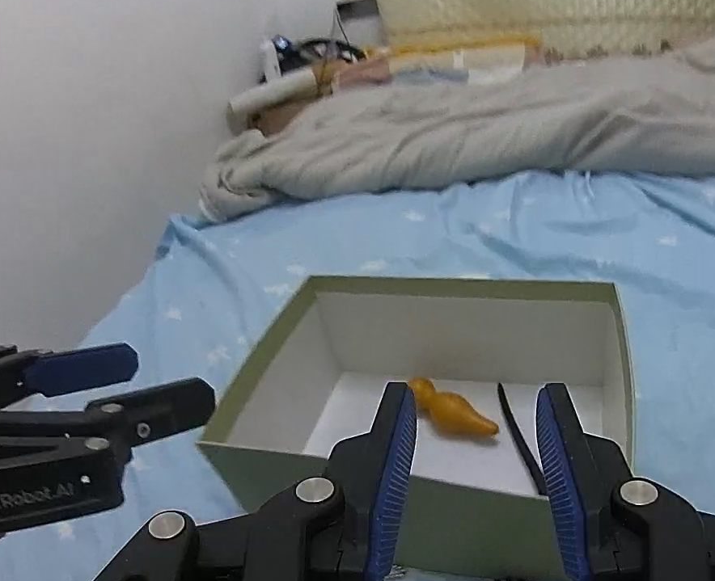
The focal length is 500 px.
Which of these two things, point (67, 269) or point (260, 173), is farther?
point (67, 269)

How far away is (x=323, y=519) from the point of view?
77mm

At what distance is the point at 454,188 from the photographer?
745 millimetres

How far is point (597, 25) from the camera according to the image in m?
1.41

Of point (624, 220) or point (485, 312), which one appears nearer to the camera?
point (485, 312)

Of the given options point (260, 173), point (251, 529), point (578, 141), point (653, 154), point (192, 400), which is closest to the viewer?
point (251, 529)

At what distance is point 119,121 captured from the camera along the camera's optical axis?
119.0 cm

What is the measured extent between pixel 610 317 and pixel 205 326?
461 mm

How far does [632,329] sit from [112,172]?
1255mm

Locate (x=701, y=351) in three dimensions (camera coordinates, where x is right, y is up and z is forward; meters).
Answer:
(0.297, -0.057, 0.358)

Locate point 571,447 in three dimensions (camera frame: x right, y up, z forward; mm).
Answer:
(41, -31, 88)

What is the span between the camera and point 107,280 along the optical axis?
1.21 meters

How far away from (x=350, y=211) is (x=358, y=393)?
389 millimetres

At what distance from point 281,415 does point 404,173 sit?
0.51 metres

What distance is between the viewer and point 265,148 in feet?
2.96

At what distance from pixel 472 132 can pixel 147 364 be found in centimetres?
58.0

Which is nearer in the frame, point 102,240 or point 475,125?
point 475,125

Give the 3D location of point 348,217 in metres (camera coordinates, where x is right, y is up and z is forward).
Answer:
(-0.015, 0.109, 0.748)

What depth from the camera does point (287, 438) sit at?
37.9 centimetres

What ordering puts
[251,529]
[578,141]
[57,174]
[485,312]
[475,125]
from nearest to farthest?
[251,529] → [485,312] → [578,141] → [475,125] → [57,174]

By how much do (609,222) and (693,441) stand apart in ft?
1.11

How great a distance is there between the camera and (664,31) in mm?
1310

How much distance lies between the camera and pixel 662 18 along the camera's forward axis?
4.226 ft
